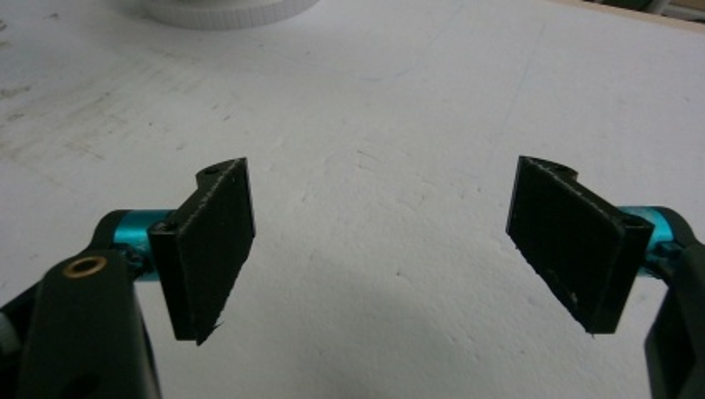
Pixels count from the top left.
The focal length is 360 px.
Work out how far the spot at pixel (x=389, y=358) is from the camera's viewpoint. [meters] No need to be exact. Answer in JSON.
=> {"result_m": 0.13}
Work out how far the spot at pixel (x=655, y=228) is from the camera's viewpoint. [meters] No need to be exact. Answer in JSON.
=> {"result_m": 0.08}
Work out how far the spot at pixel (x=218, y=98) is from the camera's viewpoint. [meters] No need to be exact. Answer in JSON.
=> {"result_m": 0.23}
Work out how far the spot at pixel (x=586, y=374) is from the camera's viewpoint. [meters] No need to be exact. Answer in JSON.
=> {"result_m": 0.12}
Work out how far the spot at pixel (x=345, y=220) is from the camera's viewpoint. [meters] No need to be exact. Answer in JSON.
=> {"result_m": 0.17}
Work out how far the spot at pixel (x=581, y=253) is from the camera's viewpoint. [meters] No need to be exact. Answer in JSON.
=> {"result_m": 0.08}
